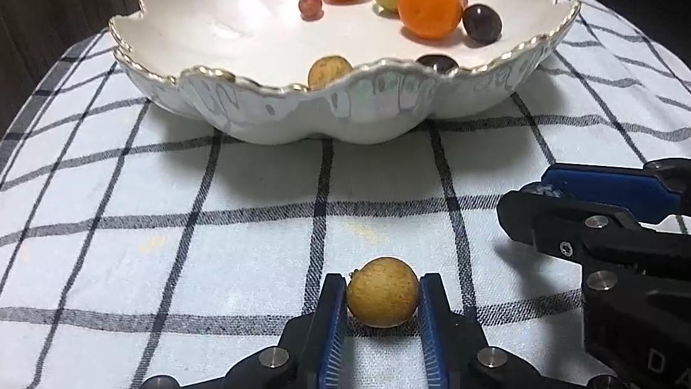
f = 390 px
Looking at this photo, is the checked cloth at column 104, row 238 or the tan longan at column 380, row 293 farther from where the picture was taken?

The checked cloth is the more distant one.

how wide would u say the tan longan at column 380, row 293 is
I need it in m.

Something like 0.022 m.

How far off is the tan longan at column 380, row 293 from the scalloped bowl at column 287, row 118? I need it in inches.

2.9 in or so.

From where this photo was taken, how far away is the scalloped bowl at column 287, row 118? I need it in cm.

14.2 cm.

